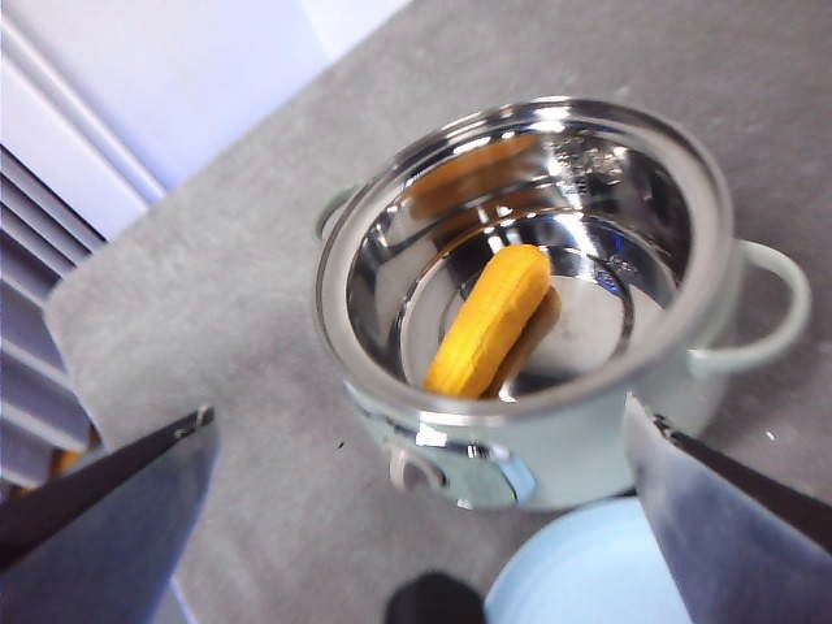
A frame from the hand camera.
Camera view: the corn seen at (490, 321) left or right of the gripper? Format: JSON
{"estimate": "right"}
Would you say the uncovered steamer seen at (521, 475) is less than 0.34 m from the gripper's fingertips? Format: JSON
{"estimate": true}
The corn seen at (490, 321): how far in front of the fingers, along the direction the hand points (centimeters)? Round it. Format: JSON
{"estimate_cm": 22}
